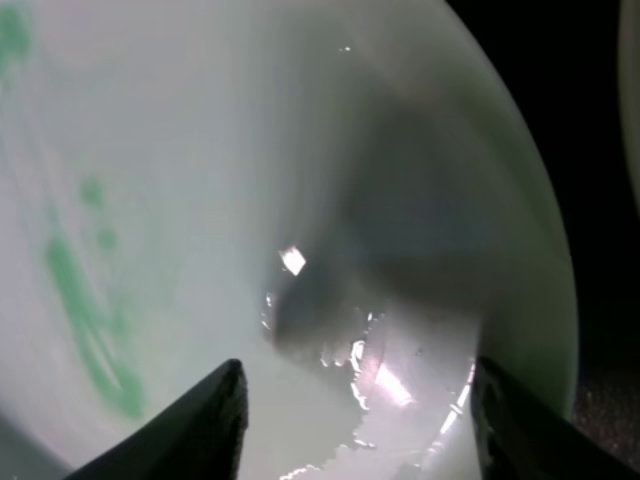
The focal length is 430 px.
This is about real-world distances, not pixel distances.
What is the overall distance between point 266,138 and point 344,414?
0.074m

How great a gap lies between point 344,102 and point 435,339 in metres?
0.059

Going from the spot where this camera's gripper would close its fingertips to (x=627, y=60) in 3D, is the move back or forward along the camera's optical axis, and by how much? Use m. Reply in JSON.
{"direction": "back", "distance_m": 0.020}

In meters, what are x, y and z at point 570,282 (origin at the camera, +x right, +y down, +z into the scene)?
(0.055, 0.009, 0.091)

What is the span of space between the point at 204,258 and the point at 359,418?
0.192 ft

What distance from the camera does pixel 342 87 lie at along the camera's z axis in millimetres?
93

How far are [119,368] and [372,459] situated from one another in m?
0.080

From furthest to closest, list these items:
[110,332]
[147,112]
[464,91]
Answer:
[110,332]
[147,112]
[464,91]

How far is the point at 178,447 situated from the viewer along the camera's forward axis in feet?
0.210

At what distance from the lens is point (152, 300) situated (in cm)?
12.3

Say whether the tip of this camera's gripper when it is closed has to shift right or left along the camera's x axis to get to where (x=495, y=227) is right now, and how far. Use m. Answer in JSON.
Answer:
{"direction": "right", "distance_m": 0.032}

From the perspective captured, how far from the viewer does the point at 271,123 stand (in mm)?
99

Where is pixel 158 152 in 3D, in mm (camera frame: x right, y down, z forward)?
(-39, -21, 109)

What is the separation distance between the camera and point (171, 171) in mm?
110

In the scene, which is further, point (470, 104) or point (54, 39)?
point (54, 39)

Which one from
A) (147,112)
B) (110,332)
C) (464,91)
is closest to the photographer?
(464,91)

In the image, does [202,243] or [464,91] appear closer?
[464,91]

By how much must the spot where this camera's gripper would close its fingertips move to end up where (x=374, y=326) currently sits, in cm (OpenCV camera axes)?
(0.6, -1.3, 1.2)

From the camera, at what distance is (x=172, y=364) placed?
0.419ft

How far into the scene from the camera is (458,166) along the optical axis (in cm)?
9.2

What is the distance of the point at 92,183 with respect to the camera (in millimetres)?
117

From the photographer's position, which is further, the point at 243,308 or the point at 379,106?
the point at 243,308

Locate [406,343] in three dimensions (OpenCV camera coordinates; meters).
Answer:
(0.021, 0.025, 0.106)

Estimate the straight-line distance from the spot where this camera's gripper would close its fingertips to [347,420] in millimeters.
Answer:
25

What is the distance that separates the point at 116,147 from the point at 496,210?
0.093 metres

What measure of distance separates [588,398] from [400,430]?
0.152 ft

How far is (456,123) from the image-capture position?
89 mm
